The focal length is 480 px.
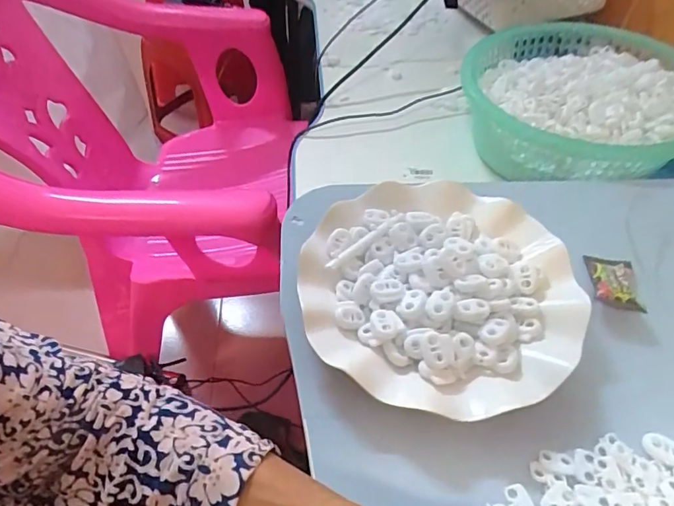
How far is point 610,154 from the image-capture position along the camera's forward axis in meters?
0.457

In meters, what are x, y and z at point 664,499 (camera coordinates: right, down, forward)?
(0.171, 0.130, 0.269)

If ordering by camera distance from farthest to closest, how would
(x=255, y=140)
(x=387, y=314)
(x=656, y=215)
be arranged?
(x=255, y=140), (x=656, y=215), (x=387, y=314)

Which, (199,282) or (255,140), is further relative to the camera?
(255,140)

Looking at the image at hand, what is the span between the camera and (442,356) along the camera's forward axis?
0.953ft

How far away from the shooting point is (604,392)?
30.7cm

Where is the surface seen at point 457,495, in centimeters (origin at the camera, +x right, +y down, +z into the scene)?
(6.5, 13.1, 26.8)

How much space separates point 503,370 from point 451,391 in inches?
1.39

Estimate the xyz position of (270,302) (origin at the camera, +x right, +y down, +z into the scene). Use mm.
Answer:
(-240, 177, 1706)

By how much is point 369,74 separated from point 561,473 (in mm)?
595

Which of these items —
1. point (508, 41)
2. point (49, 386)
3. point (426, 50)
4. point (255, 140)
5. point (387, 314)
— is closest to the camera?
point (49, 386)

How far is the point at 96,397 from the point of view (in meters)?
0.264

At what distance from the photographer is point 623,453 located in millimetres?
284

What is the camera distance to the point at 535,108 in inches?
20.41

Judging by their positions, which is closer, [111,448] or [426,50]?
[111,448]

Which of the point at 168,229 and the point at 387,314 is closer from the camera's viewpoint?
the point at 387,314

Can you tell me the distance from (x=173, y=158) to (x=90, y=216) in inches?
22.44

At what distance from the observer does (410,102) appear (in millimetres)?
639

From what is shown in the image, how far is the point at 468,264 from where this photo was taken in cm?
33.7

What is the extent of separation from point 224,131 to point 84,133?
293mm

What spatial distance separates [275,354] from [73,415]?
3.274 feet

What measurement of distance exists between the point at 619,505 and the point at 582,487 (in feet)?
0.060

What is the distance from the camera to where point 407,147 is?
0.625 metres
